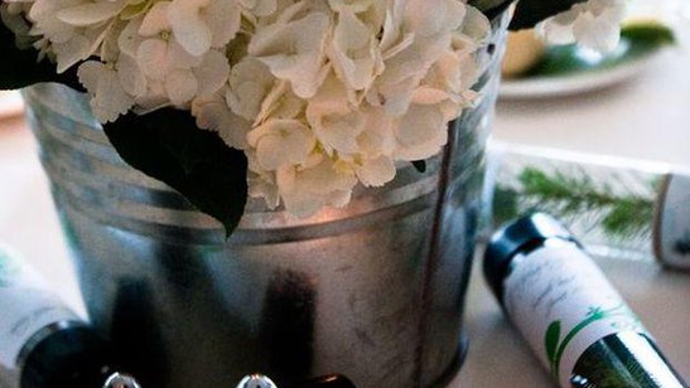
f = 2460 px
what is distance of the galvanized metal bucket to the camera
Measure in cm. 100.3 centimetres
